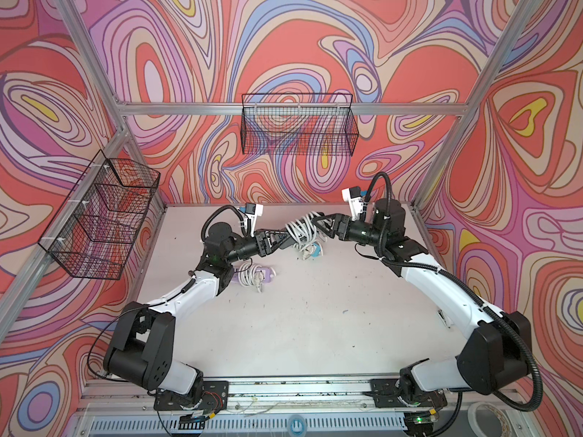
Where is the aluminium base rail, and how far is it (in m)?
(316, 408), 0.738 m
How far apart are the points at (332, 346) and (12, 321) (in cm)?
77.9
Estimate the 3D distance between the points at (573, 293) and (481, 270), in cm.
26.9
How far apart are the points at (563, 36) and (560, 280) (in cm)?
57.3
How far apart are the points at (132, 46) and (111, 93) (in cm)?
16.3
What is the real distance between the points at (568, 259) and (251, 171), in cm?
98.7
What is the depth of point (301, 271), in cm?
100.5
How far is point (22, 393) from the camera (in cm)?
57.8
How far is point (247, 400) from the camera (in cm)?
74.1
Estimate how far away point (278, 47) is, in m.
0.798
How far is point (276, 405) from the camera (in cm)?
73.8
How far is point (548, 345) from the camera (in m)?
0.657
